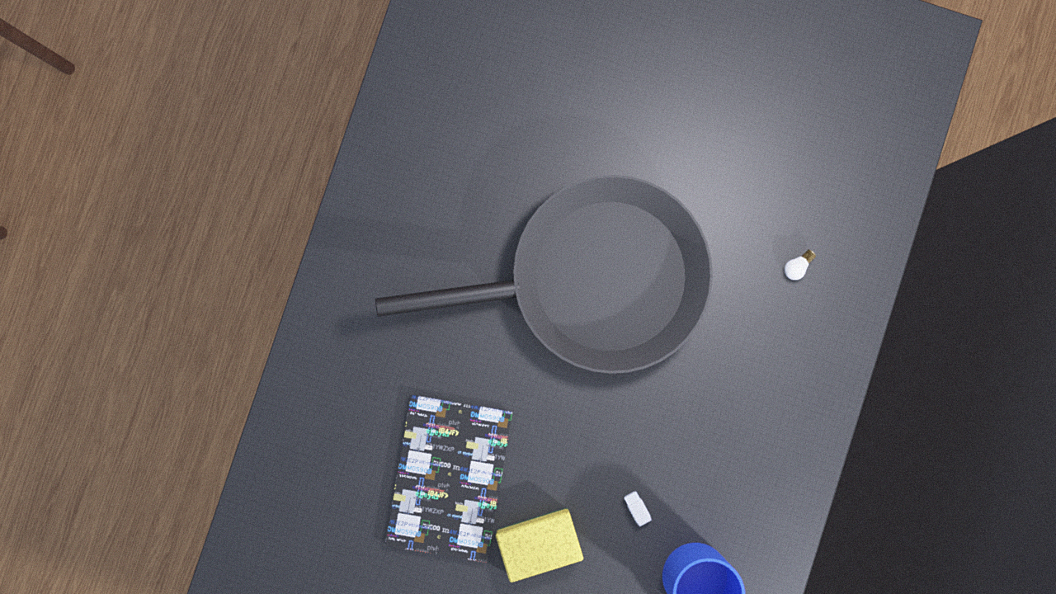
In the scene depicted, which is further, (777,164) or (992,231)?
(992,231)

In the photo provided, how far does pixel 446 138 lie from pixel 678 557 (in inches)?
23.10

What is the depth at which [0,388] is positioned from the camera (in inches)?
85.17

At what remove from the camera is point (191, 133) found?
2191 millimetres

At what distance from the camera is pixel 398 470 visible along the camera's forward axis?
1257 mm

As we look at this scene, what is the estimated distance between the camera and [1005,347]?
1471mm

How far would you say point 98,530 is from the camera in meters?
2.148

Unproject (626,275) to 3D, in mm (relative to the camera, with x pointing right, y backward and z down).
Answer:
(123, -1275, -27)

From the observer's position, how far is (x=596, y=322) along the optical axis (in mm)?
1272

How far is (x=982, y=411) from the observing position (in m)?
1.478

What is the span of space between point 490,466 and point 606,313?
237 millimetres

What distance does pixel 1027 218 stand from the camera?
1537 millimetres

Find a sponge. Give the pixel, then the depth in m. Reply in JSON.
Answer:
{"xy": [539, 544], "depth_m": 1.227}

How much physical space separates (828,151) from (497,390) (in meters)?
0.513

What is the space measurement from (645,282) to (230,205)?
1.211 meters

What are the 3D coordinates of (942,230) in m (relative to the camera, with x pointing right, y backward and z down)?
(0.757, -1.869, -0.121)

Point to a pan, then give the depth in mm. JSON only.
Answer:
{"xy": [600, 275], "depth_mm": 1275}
